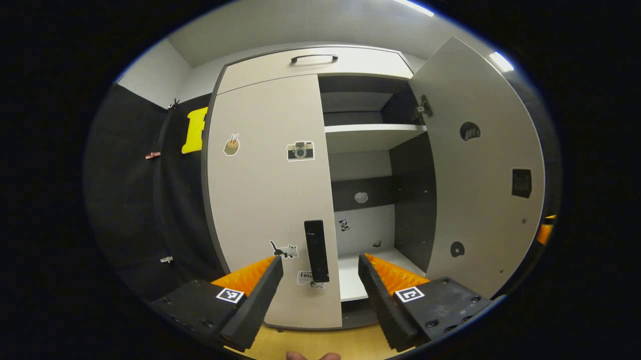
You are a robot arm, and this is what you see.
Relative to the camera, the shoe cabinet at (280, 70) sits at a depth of 11.3 inches.
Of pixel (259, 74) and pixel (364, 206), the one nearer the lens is pixel (259, 74).
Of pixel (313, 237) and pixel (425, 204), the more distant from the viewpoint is pixel (425, 204).
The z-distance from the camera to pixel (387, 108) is 18.4 inches.
